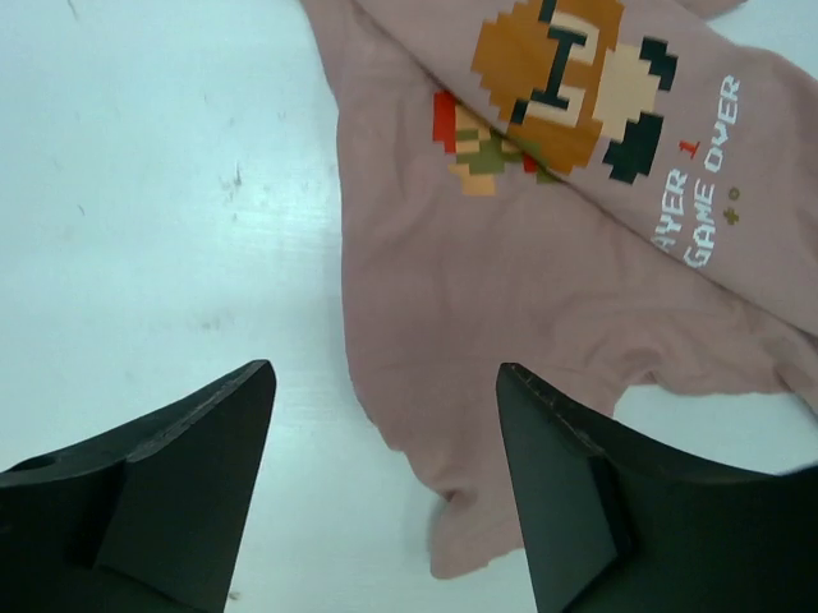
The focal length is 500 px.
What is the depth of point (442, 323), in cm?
31.0
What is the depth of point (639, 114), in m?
0.296
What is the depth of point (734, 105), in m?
0.301
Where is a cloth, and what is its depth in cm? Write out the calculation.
Position in the image: (483, 262)
Edges: (344, 293), (739, 242)
Apparent size = sqrt((739 - 344)^2 + (293 - 242)^2) = 398 px
Real size ≈ 25.0 cm
Distance = focal length * real size / apparent size = 500 * 25.0 / 398 = 31.4 cm
